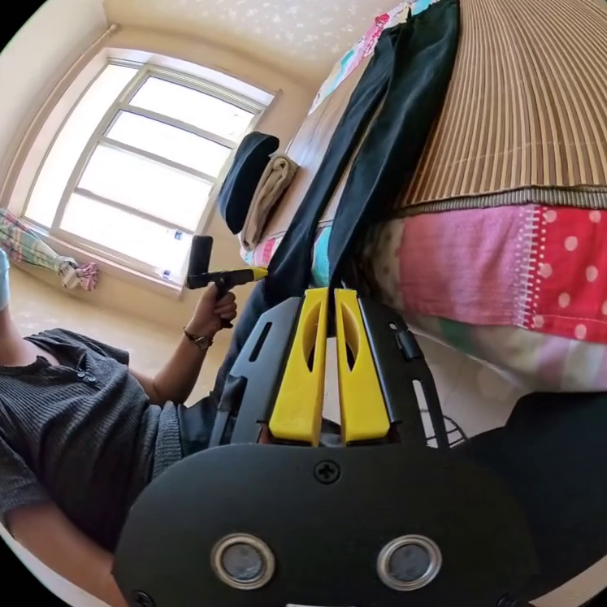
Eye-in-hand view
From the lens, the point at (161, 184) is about 1.71 m away.
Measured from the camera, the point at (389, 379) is 0.07 m away.
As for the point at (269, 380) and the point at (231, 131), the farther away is the point at (231, 131).
